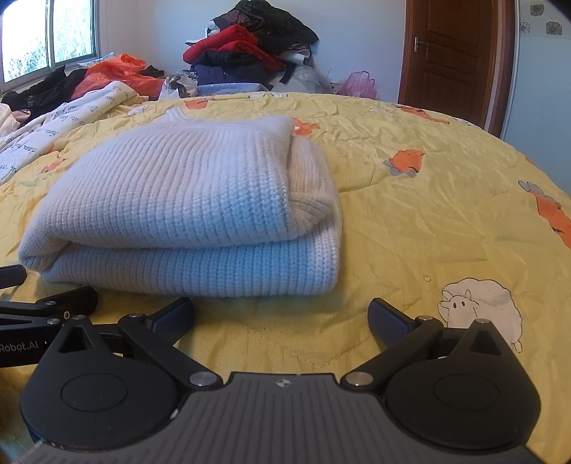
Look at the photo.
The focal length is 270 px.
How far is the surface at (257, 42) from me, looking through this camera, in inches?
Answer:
I'd estimate 56.1 inches.
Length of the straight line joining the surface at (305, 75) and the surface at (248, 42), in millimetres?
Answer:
About 475 millimetres.
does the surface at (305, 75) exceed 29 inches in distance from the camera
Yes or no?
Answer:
Yes.
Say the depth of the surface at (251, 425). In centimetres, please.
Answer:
Roughly 4.1 centimetres.
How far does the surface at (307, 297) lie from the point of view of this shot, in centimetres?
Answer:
Close to 14.7 centimetres.
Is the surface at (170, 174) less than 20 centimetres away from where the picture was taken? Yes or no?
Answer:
Yes.
